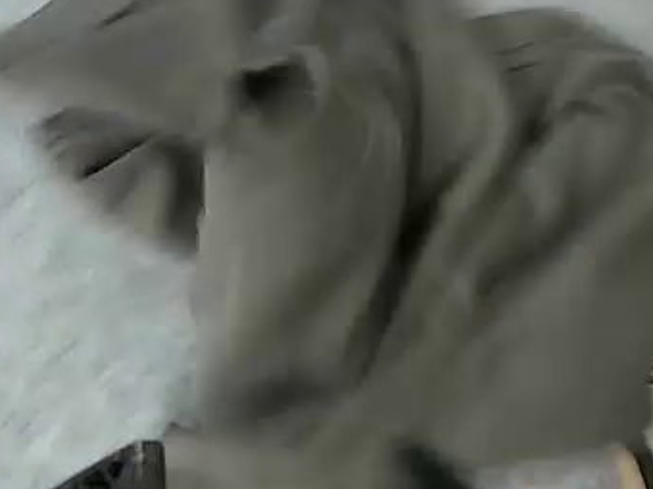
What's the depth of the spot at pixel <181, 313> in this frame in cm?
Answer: 28.2 cm
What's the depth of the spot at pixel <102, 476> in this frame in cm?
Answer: 11.6 cm
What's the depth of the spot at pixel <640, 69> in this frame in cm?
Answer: 29.2 cm
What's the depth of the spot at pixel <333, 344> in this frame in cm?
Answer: 27.0 cm
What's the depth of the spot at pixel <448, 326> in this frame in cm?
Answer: 27.8 cm
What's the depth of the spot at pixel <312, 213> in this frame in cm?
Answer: 26.7 cm
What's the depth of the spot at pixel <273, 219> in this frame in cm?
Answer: 26.6 cm
